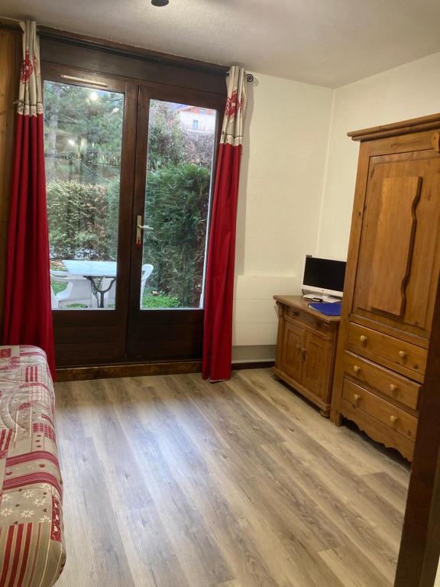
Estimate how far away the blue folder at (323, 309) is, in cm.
332.6
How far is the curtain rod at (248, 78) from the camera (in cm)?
363.1
